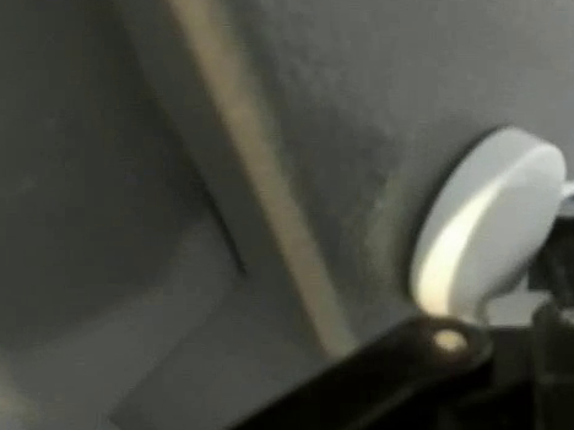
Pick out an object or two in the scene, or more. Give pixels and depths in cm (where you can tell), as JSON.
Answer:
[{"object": "fridge", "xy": [399, 5], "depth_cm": 10.5}, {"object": "white round hanger", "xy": [489, 222]}]

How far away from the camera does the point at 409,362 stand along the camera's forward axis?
11.5 cm

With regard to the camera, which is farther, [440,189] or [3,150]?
[440,189]

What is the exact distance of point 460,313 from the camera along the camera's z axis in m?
0.138

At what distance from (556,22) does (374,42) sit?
48 millimetres

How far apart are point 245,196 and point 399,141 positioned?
0.023 meters

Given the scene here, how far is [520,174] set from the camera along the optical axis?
132mm

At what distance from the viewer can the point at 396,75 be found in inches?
4.39

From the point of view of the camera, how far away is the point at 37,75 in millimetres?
89

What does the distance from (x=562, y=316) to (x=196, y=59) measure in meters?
0.065

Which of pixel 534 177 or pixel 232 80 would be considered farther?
pixel 534 177

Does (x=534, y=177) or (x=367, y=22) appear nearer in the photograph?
(x=367, y=22)

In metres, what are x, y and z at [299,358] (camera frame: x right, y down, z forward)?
(0.002, 0.023, 0.148)

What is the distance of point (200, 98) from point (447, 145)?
1.83 inches

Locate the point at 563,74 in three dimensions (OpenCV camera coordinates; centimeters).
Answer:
(4.8, -2.4, 15.0)

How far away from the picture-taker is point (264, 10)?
0.294ft

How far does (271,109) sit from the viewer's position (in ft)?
0.321

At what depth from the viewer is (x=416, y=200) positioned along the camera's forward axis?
0.426 ft
